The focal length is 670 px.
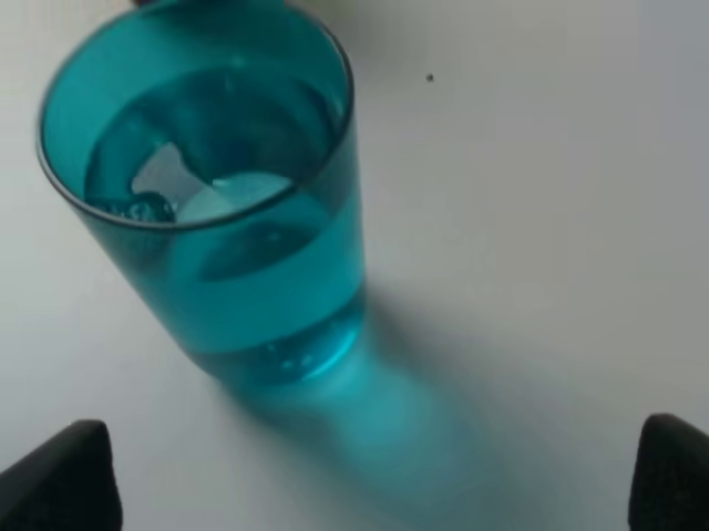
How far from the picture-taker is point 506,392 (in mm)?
211

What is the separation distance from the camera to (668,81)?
0.276m

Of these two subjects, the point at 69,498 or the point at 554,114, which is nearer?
the point at 69,498

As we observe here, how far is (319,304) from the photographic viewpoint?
0.579ft

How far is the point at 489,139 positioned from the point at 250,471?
0.151 m

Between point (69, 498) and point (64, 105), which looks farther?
point (64, 105)

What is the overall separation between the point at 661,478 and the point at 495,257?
141 mm

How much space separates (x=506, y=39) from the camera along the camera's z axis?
29.2 cm

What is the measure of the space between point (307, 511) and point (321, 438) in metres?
0.021

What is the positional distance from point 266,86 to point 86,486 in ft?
0.382

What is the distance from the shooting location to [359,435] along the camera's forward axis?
0.207 meters

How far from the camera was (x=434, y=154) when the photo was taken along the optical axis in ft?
0.859

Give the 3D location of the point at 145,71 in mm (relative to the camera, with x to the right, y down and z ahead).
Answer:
(-53, -49, 172)

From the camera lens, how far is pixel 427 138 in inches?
10.47

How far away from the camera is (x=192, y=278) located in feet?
0.477

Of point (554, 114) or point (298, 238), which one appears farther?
point (554, 114)

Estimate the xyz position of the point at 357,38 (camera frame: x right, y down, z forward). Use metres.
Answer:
(0.000, -0.101, 0.299)

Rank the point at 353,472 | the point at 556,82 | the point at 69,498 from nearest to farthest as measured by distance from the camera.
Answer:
the point at 69,498, the point at 353,472, the point at 556,82

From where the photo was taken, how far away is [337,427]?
20.8 centimetres

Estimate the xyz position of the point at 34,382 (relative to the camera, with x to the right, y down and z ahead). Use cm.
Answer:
(-10.5, 3.8, 22.3)

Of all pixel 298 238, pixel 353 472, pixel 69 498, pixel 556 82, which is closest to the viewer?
pixel 69 498

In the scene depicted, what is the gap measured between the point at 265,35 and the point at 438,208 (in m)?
0.103

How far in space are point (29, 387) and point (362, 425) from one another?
0.360 feet
